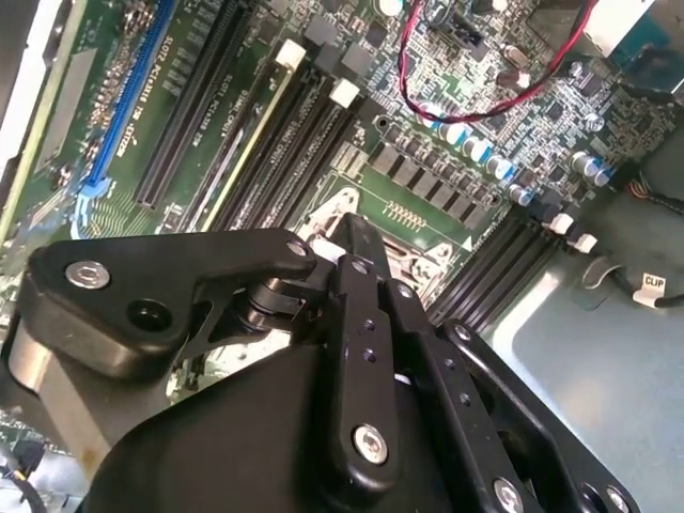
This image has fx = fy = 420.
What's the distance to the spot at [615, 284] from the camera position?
Around 194mm
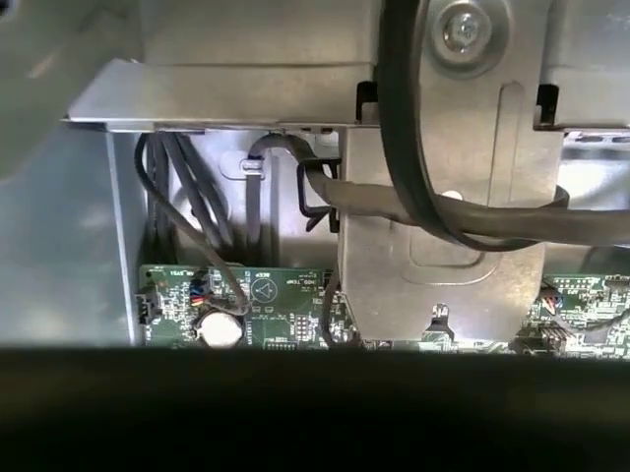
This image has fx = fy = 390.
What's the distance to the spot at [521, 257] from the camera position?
Around 93mm
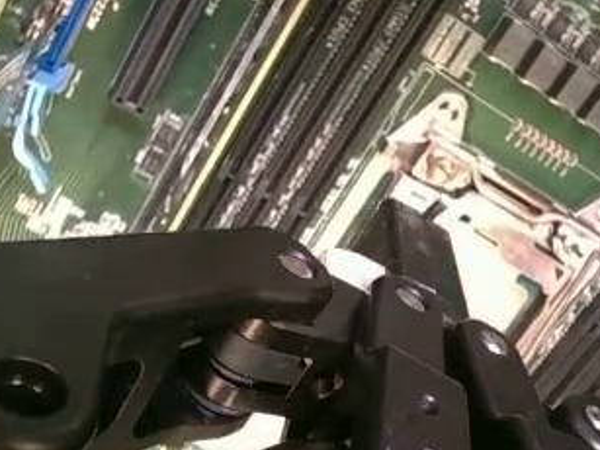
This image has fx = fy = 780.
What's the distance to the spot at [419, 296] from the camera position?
Around 119mm
